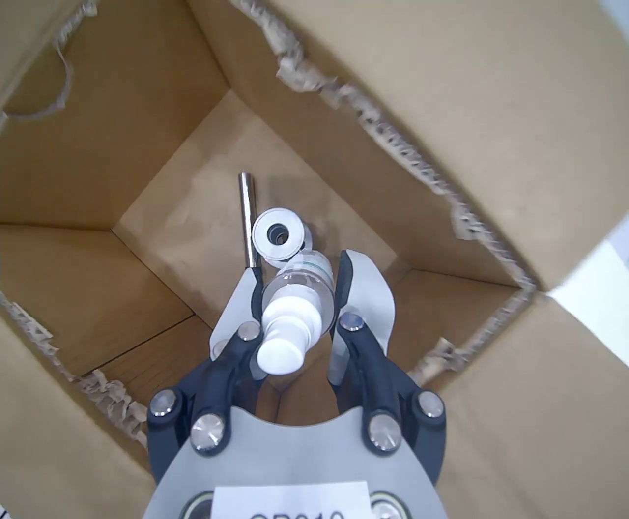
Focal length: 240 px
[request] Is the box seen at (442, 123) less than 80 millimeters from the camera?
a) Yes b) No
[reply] b
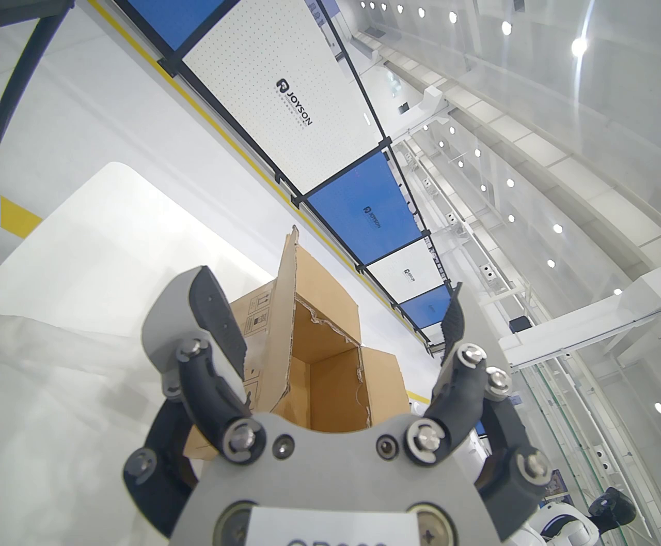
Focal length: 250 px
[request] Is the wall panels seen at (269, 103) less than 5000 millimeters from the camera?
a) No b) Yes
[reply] b
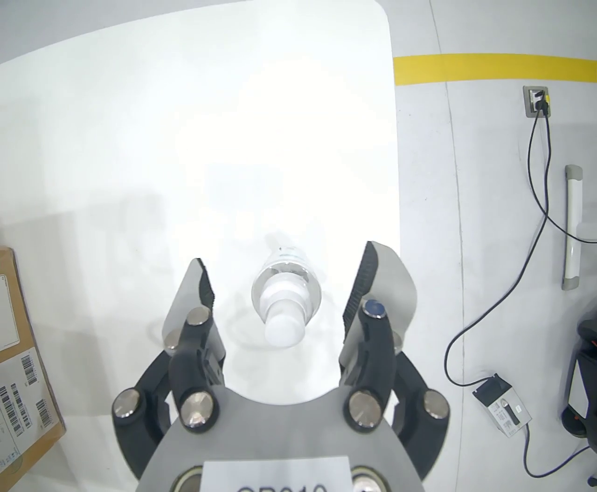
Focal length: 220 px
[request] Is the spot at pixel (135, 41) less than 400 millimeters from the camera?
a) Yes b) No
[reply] a
